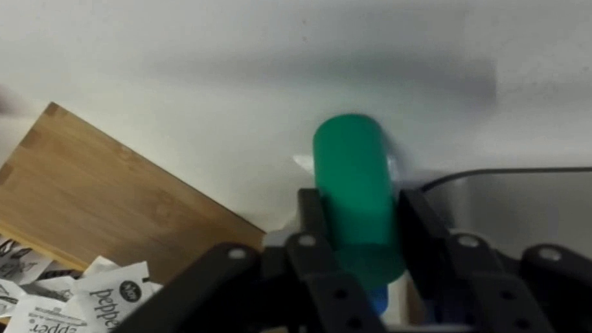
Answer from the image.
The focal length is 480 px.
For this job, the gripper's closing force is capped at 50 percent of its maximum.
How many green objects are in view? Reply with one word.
One

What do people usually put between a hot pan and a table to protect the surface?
a trivet or heat mat

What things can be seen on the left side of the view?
wooden box, paper pepper packets

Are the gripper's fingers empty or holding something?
holding something

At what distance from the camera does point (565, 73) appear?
17.2 cm

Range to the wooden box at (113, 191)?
20.1 cm

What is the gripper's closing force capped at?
50 percent of maximum

